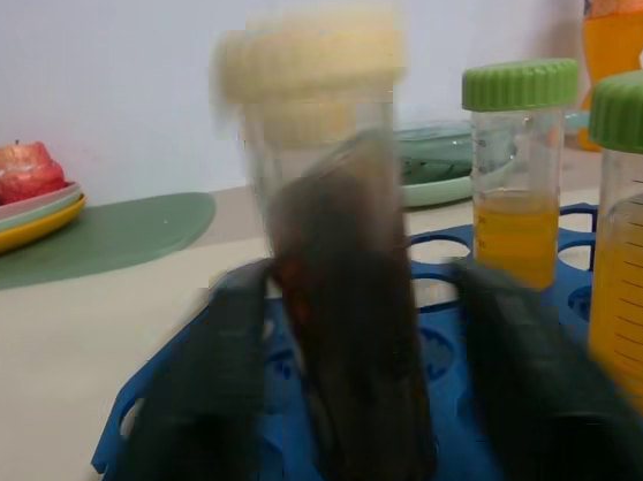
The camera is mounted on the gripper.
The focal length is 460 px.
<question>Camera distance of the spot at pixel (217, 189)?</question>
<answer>54.9 centimetres</answer>
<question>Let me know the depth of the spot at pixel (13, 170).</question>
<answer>44.9 centimetres</answer>
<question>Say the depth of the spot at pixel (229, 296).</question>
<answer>8.4 centimetres</answer>
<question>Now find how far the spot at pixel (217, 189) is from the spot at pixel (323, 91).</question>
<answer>49.2 centimetres</answer>
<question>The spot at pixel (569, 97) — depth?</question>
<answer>13.7 centimetres</answer>
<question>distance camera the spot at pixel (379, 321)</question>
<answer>9.2 centimetres</answer>
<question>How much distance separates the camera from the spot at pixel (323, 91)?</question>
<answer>7.5 centimetres</answer>
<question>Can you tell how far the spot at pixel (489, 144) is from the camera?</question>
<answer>14.8 centimetres</answer>
